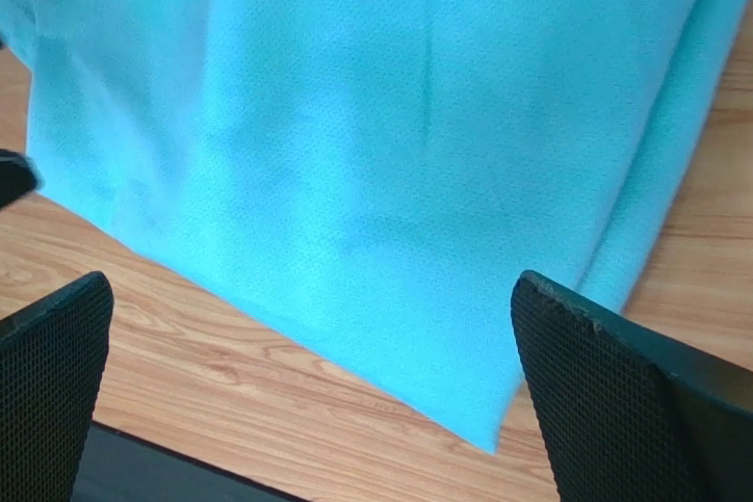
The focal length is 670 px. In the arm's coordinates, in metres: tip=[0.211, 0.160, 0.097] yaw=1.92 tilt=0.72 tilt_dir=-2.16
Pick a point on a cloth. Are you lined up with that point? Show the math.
Cloth: pixel (370, 36)
Where the gripper would land if it went straight down: (428, 189)
Offset right in the image ≈ -0.020 m
Offset up in the image ≈ 0.047 m
Image right, in the arm's axes = (cos(yaw), sin(yaw)) = (cos(1.92), sin(1.92)) = (-0.342, 0.940)
Image up, in the arm's axes = (-sin(yaw), cos(yaw)) = (-0.940, -0.342)
Move = offset right × image right + offset up × image up = -0.020 × (-0.342, 0.940) + 0.047 × (-0.940, -0.342) = (-0.037, -0.035) m
Target = tip + move = (0.211, 0.160) + (-0.037, -0.035) = (0.174, 0.125) m
Length of the move = √((-0.037)² + (-0.035)²) = 0.051 m
Lined up (within 0.02 m)? 0.051 ≥ 0.02, so no
